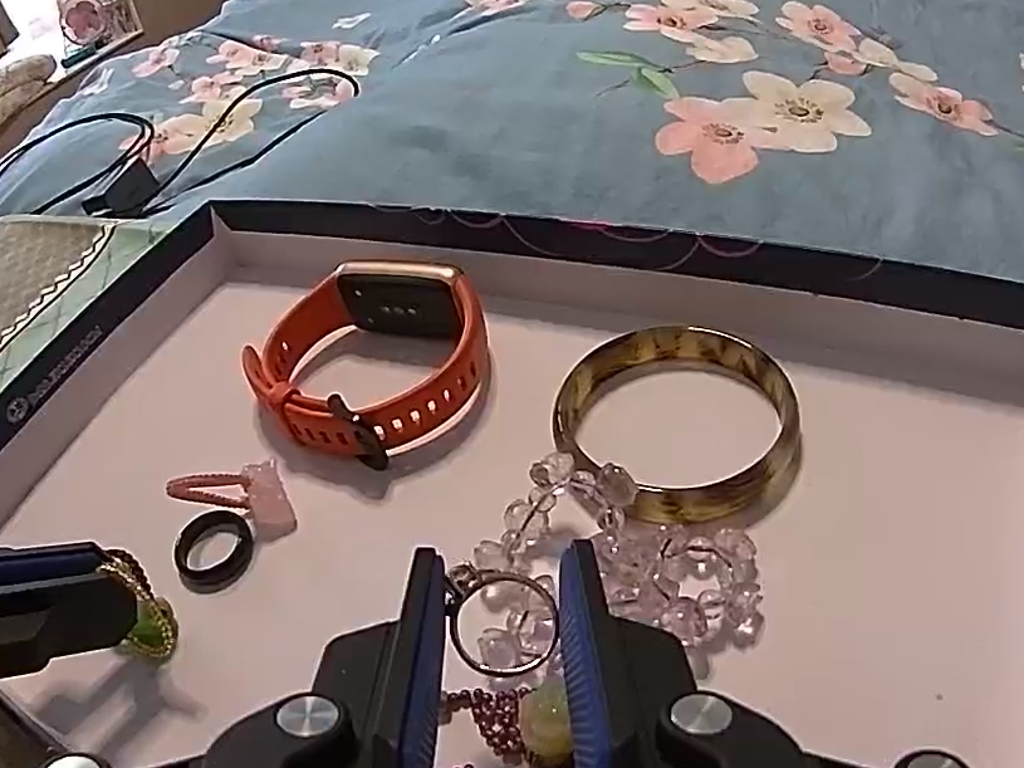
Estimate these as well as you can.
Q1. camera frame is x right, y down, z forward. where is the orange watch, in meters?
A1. [-0.034, -0.026, 0.231]

